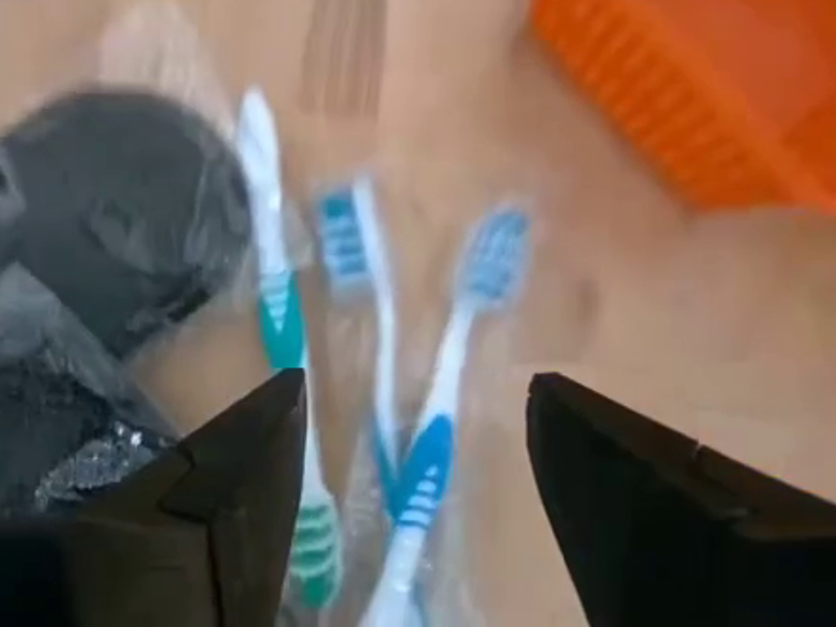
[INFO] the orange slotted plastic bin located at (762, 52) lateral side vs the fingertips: Right.
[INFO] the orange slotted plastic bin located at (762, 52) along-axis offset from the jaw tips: 12.9 centimeters.
